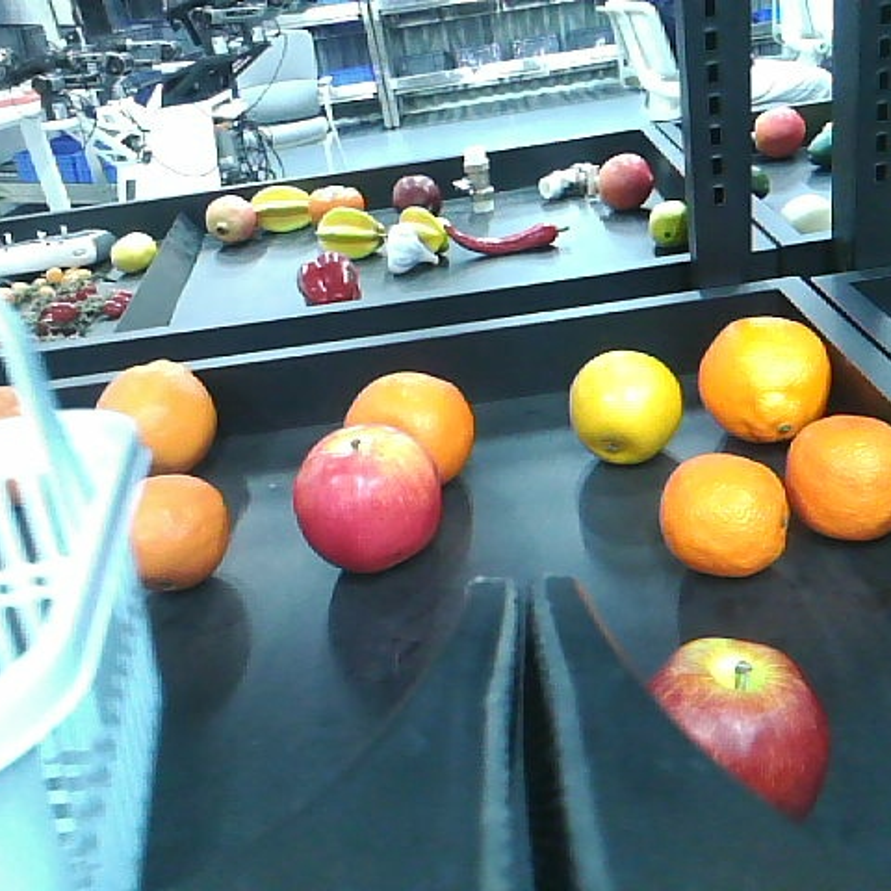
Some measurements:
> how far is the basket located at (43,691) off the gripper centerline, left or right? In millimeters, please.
Laterally, the basket located at (43,691) lies away from the gripper tips by 123 mm left.
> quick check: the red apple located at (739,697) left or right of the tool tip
Relative to the gripper, the red apple located at (739,697) is on the right.
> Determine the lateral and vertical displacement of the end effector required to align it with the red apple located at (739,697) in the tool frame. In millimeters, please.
To line the gripper up with the red apple located at (739,697) in its own frame, it should move 87 mm right and 160 mm down.
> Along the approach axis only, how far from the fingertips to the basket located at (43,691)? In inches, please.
Counting only the direction the gripper points, the basket located at (43,691) is ahead of the jaw tips by 4.0 in.
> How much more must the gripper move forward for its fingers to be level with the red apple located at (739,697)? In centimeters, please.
Moving straight along its axis, the tool tip reaches the level of the red apple located at (739,697) after 19.8 cm.
